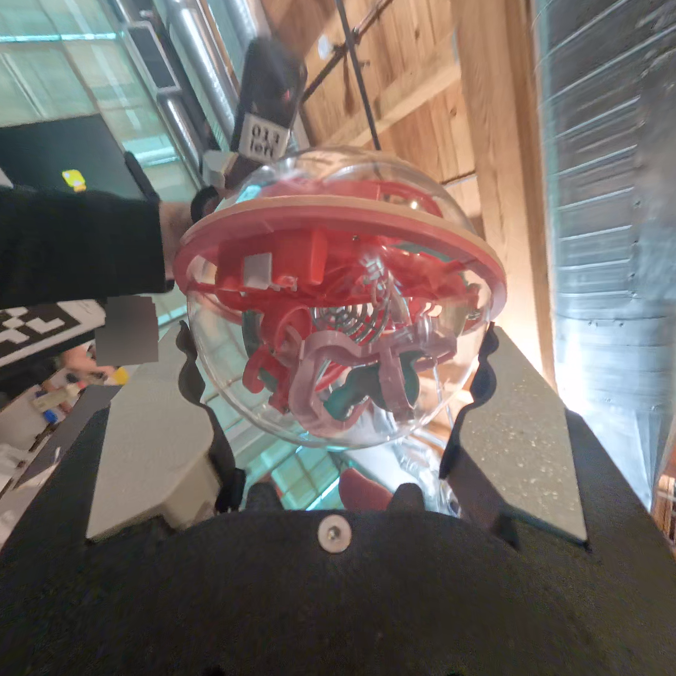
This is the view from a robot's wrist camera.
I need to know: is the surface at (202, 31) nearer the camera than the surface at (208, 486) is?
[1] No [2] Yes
1
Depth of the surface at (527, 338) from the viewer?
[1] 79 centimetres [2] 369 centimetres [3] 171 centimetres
3
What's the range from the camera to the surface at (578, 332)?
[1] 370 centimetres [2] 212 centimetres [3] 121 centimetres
3
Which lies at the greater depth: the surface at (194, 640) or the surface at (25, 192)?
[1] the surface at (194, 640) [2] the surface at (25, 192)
2
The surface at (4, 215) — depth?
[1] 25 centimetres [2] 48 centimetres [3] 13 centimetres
1
